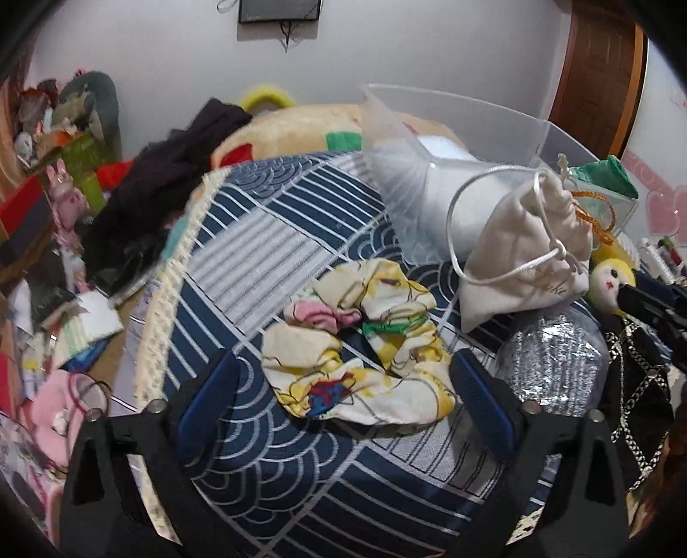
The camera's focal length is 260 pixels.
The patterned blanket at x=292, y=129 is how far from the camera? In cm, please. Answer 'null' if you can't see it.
The range from the camera to the patterned blanket at x=292, y=129 is 46cm.
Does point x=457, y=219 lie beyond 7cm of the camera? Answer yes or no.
Yes.
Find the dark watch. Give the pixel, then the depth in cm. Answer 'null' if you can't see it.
null
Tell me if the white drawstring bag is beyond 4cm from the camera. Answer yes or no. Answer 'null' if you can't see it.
Yes.
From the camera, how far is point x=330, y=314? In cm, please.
In camera coordinates, point x=330, y=314 has a depth of 11cm.
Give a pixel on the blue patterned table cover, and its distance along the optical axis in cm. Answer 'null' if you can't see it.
x=257, y=240, 16cm
